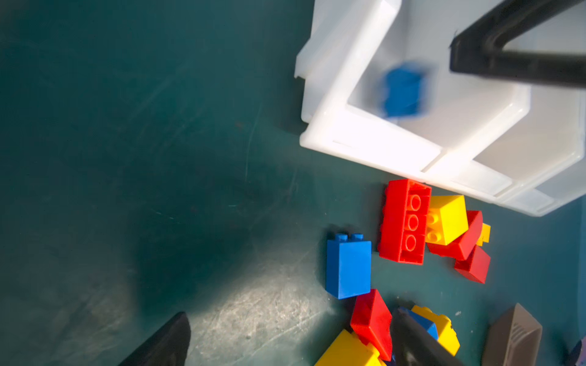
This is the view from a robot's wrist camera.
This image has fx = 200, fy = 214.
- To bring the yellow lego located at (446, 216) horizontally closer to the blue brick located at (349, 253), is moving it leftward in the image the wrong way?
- no
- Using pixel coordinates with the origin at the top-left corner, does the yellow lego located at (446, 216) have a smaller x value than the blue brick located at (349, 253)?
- no
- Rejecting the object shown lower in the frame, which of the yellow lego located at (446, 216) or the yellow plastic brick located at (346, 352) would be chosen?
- the yellow lego
